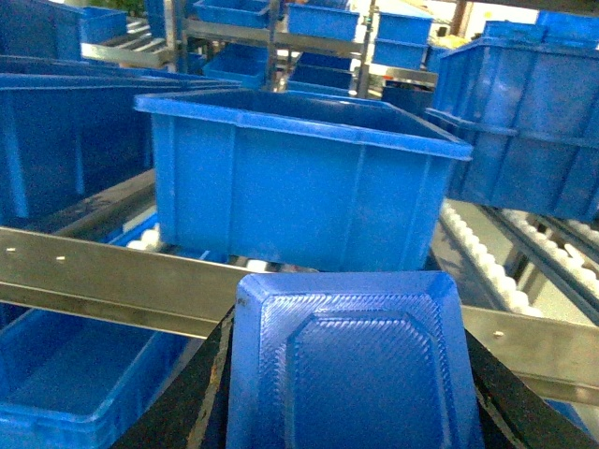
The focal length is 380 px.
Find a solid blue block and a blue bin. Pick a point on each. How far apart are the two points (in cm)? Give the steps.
Solid blue block: pixel (350, 360), depth ≈ 6.7 cm
Blue bin: pixel (325, 182), depth ≈ 39.5 cm
Offset in the image plane ≈ 7.6 cm
Depth offset = 39.5 − 6.7 = 32.8 cm
Straight-line distance = √(offset in the image plane² + depth offset²) = √(7.6² + 32.8²) = 33.7 cm
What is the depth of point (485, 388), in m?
0.066
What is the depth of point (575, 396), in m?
0.407
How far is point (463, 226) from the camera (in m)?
0.665
